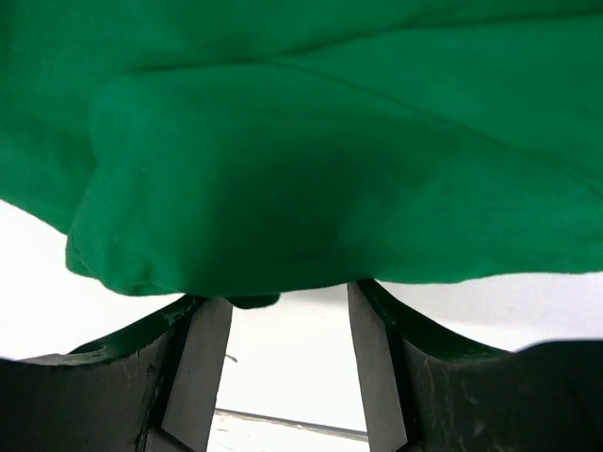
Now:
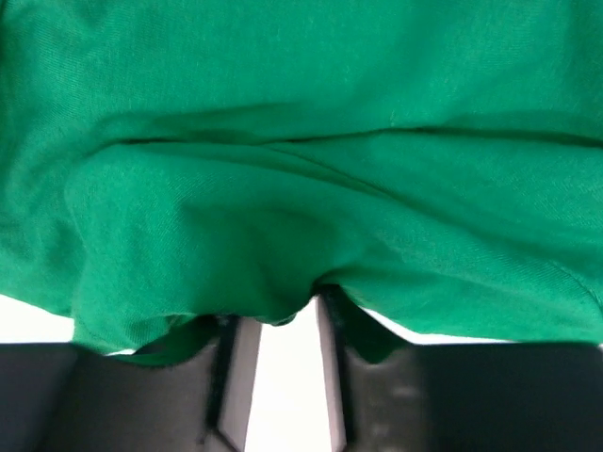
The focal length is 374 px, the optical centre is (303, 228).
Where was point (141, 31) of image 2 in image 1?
out of view
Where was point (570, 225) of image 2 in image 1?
[583, 112]
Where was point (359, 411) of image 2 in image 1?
on the gripper
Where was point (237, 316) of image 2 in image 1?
on the gripper
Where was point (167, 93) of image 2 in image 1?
out of view
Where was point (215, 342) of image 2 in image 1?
on the gripper
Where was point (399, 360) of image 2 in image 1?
on the gripper
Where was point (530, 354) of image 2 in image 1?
on the gripper
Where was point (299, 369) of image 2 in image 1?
[303, 305]
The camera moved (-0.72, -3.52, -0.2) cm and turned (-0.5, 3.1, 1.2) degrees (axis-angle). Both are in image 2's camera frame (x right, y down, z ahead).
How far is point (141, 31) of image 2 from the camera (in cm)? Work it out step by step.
In image 1: out of view, so can't triangulate
Estimated depth: about 9.4 cm
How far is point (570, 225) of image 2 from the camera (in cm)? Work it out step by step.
In image 1: (583, 112)
Lens distortion: small
Without the rotation = (583, 112) rotated by (0.5, -3.1, -1.2) degrees = (551, 107)
Parallax in y = 107 - 225 = -118 px
Pixels from centre = 107 - 228 = -121 px
Depth = (focal length * move down - pixels from centre * move ahead) / parallax = (374 * (-3.52) - (-121) * (-0.2)) / (-118) = (-1316.48 - 24.2) / (-118) = -1340.68 / (-118) = 11.4 cm
